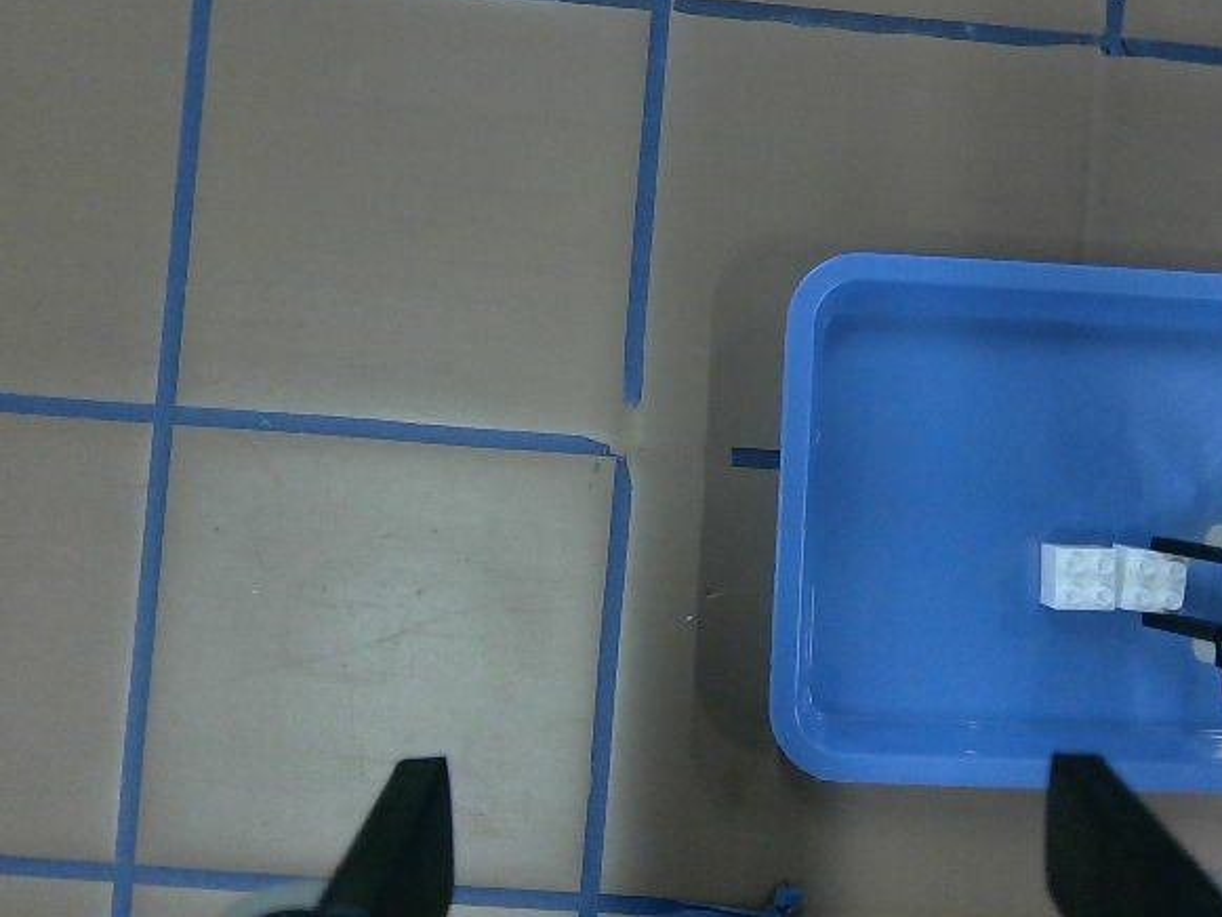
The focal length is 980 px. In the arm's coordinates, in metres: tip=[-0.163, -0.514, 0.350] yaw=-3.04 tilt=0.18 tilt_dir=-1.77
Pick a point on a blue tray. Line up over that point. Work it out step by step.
Blue tray: at (983, 411)
Where the gripper would land: (672, 564)
Gap right in the image ≈ 0.170 m
Gap up in the image ≈ 0.079 m
Image right, in the arm's axes = (cos(yaw), sin(yaw)) = (cos(-3.04), sin(-3.04)) = (-0.995, -0.101)
Image up, in the arm's axes = (-sin(yaw), cos(yaw)) = (0.101, -0.995)
Move = gap right · image right + gap up · image up = 0.170 · (-0.995, -0.101) + 0.079 · (0.101, -0.995) = (-0.161, -0.096) m
Goal = tip + move = (-0.163, -0.514) + (-0.161, -0.096) = (-0.324, -0.610) m
Distance to move = √((-0.161)² + (-0.096)²) = 0.187 m
Lined up to begin with (within 0.02 m)? 0.187 ≥ 0.02, so no
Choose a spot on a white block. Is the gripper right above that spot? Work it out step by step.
White block: at (1077, 571)
Where the gripper would land: (672, 564)
Gap right in the image ≈ 0.210 m
Gap up in the image ≈ -0.005 m
Image right, in the arm's axes = (cos(yaw), sin(yaw)) = (cos(-3.04), sin(-3.04)) = (-0.995, -0.101)
Image up, in the arm's axes = (-sin(yaw), cos(yaw)) = (0.101, -0.995)
Move = gap right · image right + gap up · image up = 0.210 · (-0.995, -0.101) + (-0.005) · (0.101, -0.995) = (-0.209, -0.016) m
Goal = tip + move = (-0.163, -0.514) + (-0.209, -0.016) = (-0.372, -0.530) m
Distance to move = √((-0.209)² + (-0.016)²) = 0.210 m
Lined up (within 0.02 m)? 0.210 ≥ 0.02, so no
